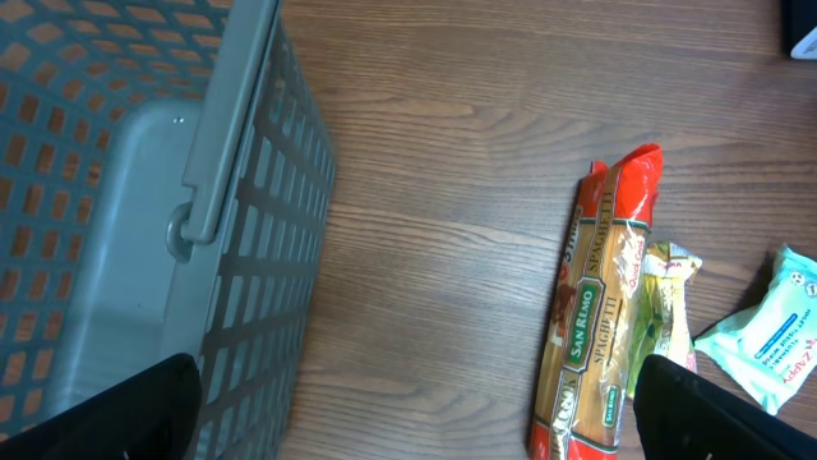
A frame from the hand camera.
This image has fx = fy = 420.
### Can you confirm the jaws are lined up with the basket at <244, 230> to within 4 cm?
no

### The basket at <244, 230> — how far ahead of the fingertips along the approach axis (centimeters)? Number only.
11.5

